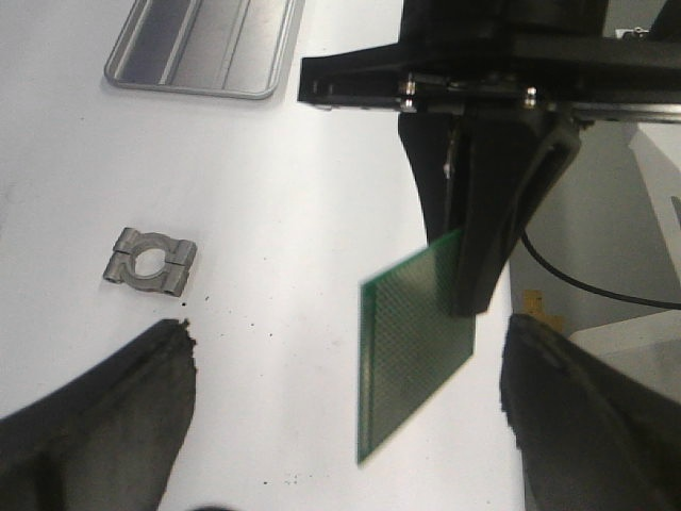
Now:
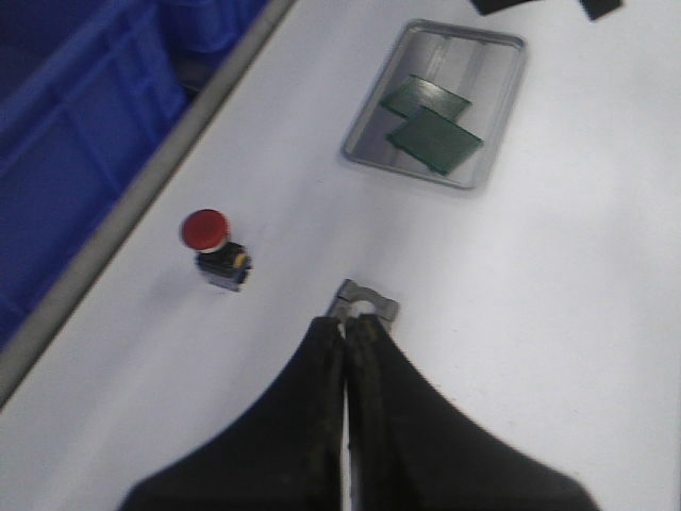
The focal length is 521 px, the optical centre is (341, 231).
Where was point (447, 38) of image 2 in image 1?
out of view
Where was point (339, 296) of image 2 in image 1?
[118, 250]
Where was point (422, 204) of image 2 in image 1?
[213, 124]
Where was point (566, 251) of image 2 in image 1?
[375, 147]
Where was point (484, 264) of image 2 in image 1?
[290, 178]
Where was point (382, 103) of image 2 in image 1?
[152, 14]
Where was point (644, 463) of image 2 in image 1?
[478, 351]
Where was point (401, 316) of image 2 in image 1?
[199, 257]
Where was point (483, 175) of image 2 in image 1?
[278, 80]
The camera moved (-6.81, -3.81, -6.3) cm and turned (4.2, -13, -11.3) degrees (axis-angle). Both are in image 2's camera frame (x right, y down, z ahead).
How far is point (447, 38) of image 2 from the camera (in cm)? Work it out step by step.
In image 1: out of view, so can't triangulate
Depth by eye ≈ 63.8 cm
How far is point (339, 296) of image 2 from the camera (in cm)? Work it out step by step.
In image 1: (118, 250)
Lens distortion: small
Corrected for the turn = (118, 250) rotated by (-4.2, 13, 11.3) degrees = (243, 256)
Shift in x = 243 - 339 = -96 px
Pixels from centre = 243 - 341 = -98 px
Depth = (focal length · move right - pixels from centre · move ahead) / shift = (521 · (-6.81) - (-98) · (-6.3)) / (-96) = (-3548.01 - 617.4) / (-96) = -4165.41 / (-96) = 43.4 cm
